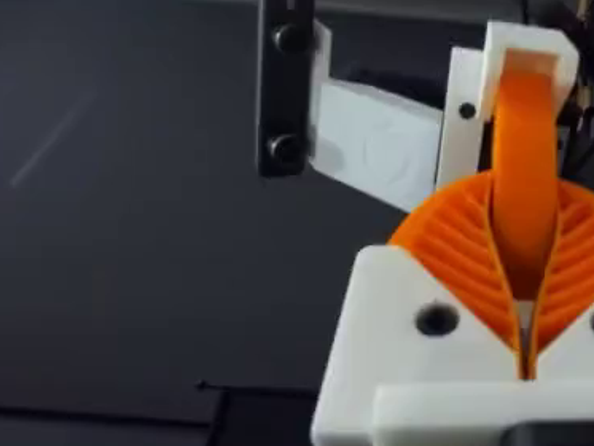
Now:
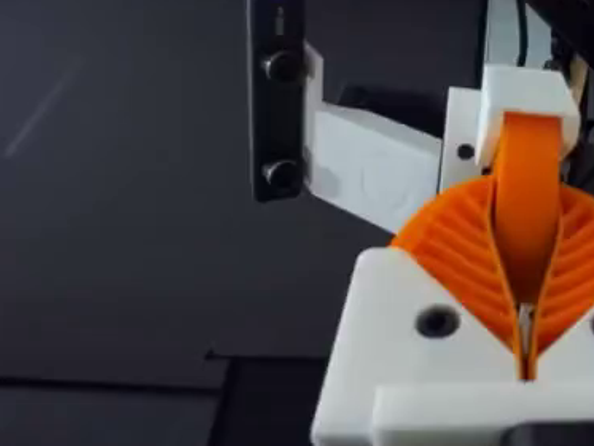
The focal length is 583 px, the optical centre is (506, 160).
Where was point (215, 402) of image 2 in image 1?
[205, 438]
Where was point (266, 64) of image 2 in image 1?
[276, 36]
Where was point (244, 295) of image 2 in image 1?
[240, 325]
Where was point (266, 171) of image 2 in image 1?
[271, 144]
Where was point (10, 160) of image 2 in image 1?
[15, 184]
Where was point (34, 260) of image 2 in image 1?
[31, 285]
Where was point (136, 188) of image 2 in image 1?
[138, 215]
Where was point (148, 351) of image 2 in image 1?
[140, 380]
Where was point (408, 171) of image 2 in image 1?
[409, 142]
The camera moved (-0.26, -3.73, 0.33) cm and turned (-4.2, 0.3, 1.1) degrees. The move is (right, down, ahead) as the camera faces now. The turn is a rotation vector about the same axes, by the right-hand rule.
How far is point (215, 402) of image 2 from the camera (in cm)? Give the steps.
Same point in image 1: (205, 438)
Lens distortion: small
Without the rotation = (205, 438) rotated by (4.2, -0.3, -1.1) degrees = (216, 393)
Disparity in y = 393 - 402 = -9 px, too small to triangulate
Depth by eye ≈ 197.3 cm
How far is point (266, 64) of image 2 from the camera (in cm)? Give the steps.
Same point in image 1: (276, 36)
Lens distortion: small
Without the rotation = (276, 36) rotated by (4.2, -0.3, -1.1) degrees = (265, -5)
Disparity in y = -5 - 64 = -69 px
Pixels from centre = -5 - 160 = -165 px
Depth = (focal length * move down - pixels from centre * move ahead) / disparity = (583 * (-3.73) - (-165) * 0.33) / (-69) = (-2174.59 - (-54.45)) / (-69) = -2120.14 / (-69) = 30.7 cm
